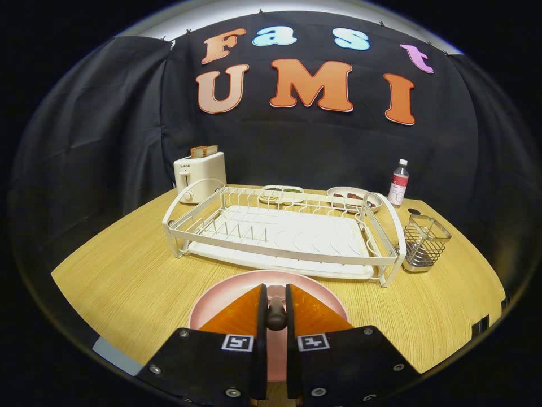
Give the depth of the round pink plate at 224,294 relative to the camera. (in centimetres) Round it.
Close to 22 centimetres.
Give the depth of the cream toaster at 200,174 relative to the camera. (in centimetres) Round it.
Close to 51 centimetres.
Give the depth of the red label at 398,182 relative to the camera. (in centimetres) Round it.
Close to 53 centimetres.
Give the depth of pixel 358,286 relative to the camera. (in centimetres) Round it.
Close to 25 centimetres.
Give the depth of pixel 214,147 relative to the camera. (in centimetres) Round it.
Close to 59 centimetres.
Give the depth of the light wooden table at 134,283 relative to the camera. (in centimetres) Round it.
Close to 24 centimetres.
